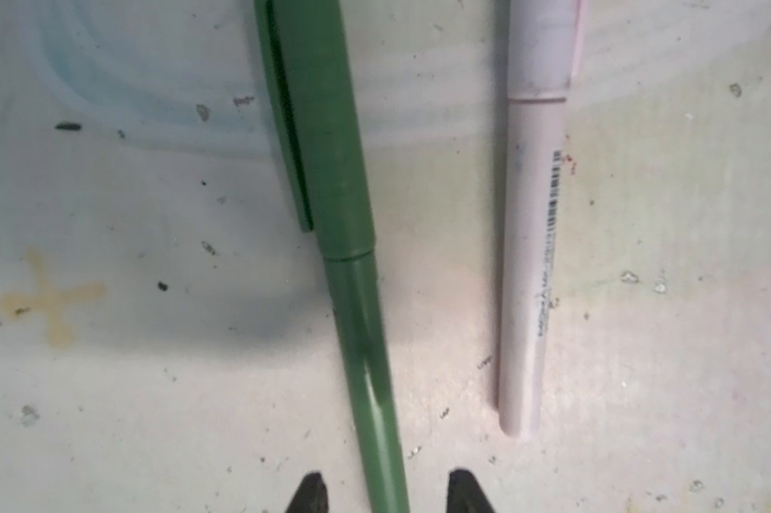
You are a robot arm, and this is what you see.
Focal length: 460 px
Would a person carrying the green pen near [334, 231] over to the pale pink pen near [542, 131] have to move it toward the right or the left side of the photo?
Right.
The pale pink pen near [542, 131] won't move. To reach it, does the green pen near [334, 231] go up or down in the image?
Up.
